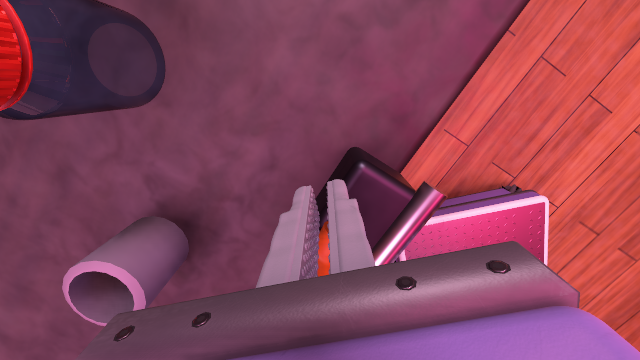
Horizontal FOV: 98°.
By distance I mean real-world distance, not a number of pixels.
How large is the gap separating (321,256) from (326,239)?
0.040 ft

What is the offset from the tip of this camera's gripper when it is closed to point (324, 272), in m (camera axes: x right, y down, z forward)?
(0.001, 0.044, -0.013)

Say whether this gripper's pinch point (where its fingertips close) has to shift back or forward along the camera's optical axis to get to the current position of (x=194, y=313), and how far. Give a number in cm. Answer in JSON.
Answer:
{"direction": "back", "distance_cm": 11.4}

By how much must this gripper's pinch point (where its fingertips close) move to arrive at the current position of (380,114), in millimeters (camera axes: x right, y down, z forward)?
(51, -71, 60)

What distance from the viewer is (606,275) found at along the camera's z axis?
48.93 inches

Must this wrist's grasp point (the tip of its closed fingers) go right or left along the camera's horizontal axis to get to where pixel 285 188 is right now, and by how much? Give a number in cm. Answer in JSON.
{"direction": "left", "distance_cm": 3.5}

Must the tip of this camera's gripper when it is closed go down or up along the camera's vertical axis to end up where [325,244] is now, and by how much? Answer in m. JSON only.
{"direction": "down", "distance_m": 0.027}

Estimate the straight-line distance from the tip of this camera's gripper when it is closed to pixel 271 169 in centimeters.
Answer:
9.4

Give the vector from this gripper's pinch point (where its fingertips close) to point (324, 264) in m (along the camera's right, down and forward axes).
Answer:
(0.001, 0.040, -0.010)

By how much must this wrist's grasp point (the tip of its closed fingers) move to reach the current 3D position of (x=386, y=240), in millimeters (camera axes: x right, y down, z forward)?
(48, 33, 26)

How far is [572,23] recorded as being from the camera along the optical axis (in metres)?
0.93

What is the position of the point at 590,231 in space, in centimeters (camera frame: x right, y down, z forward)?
(113.6, 21.6, 117.4)

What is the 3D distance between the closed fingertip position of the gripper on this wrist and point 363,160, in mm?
44

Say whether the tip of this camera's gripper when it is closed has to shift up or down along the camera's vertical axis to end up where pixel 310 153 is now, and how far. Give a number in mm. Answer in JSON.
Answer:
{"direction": "up", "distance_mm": 37}

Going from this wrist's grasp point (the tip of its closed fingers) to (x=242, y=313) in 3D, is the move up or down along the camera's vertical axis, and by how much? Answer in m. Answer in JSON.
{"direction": "down", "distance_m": 0.019}

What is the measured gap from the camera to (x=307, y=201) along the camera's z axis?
156 mm

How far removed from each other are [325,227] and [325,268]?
0.99 inches

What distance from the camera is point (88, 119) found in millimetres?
249

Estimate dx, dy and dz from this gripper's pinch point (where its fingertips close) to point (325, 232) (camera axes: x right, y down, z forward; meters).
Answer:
(0.001, 0.020, -0.010)
